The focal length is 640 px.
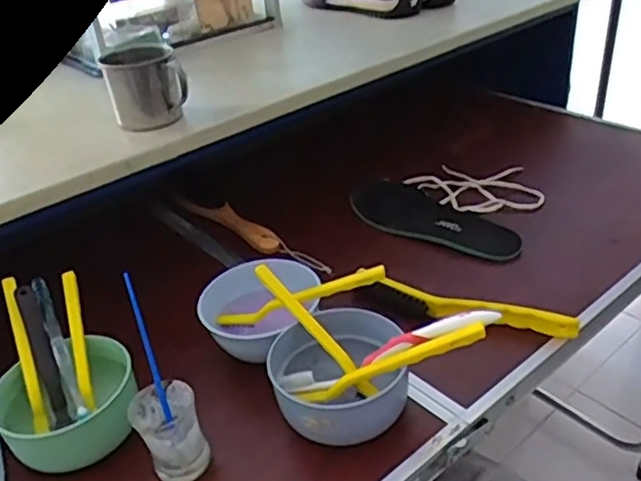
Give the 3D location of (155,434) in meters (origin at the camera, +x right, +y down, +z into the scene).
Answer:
(-0.118, 0.139, 0.455)

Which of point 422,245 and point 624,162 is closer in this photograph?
point 422,245

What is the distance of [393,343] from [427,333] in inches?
1.08

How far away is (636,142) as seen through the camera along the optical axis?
86.6 cm

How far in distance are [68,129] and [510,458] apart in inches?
39.71

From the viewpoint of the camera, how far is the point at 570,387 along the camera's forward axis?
1268 millimetres

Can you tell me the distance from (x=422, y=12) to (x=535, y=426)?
795 millimetres

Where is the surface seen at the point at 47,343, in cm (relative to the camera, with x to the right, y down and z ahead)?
(-23.4, 8.8, 54.4)

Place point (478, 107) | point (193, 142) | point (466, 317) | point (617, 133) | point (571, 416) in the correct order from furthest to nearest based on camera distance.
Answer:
1. point (571, 416)
2. point (478, 107)
3. point (617, 133)
4. point (193, 142)
5. point (466, 317)

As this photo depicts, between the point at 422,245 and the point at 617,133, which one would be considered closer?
the point at 422,245

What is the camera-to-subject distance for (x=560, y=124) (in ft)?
3.088

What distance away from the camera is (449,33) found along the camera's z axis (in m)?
0.949

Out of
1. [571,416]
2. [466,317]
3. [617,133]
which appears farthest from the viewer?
[571,416]

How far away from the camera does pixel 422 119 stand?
852 millimetres

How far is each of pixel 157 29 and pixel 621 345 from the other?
113.0cm

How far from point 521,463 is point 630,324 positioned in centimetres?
42.0

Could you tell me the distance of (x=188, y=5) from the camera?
0.877 m

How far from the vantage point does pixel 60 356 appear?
0.539 meters

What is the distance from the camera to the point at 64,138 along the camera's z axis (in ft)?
2.262

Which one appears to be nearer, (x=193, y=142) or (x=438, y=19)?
(x=193, y=142)

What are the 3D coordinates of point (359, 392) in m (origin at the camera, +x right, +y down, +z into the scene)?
(0.031, 0.121, 0.509)

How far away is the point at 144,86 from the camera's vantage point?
66.1 centimetres

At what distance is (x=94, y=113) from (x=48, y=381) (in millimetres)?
340
